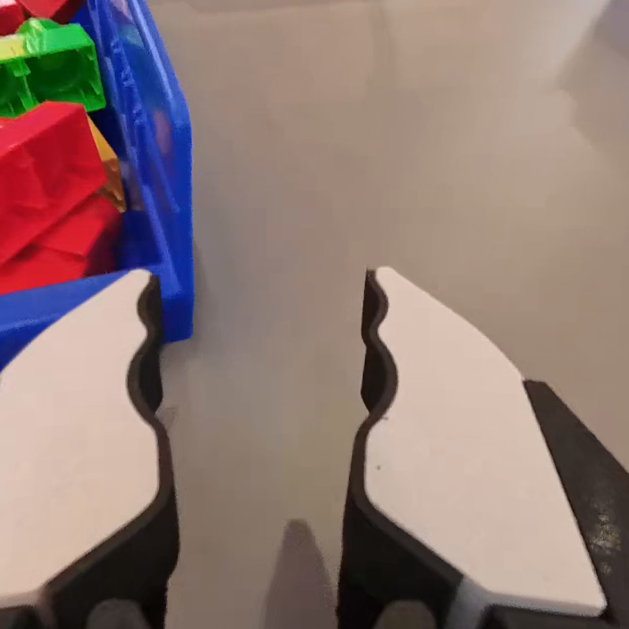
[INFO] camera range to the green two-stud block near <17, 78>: 225 millimetres
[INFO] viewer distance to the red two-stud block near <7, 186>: 177 millimetres
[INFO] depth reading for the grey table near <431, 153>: 315 millimetres
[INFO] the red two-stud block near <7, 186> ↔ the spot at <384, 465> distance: 162 millimetres
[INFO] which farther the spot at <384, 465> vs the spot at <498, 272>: the spot at <498, 272>
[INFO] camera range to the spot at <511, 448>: 81 millimetres
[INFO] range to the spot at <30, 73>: 235 millimetres
